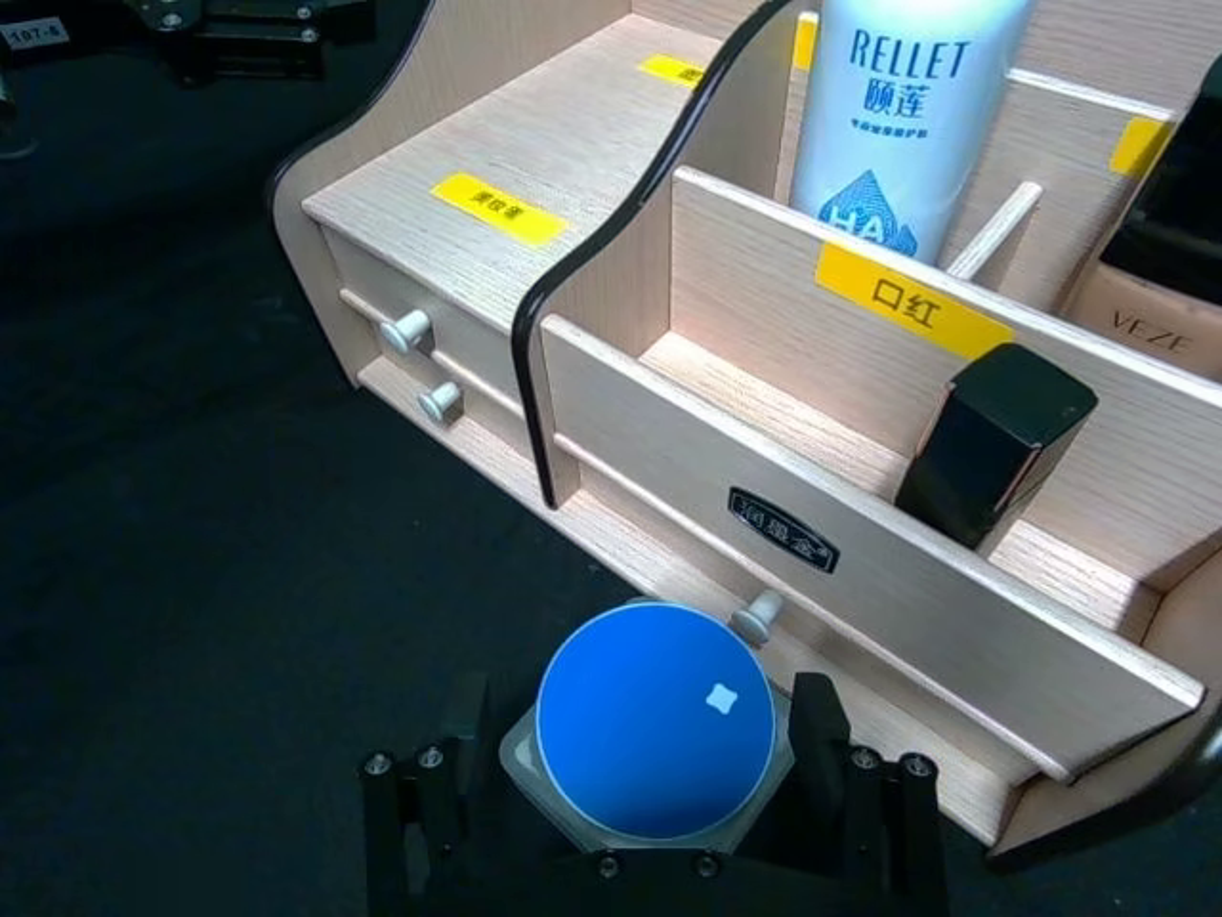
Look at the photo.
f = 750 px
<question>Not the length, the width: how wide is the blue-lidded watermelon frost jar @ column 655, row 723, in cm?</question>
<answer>Around 5 centimetres.</answer>
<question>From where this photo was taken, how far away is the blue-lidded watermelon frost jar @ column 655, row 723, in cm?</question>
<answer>Around 17 centimetres.</answer>
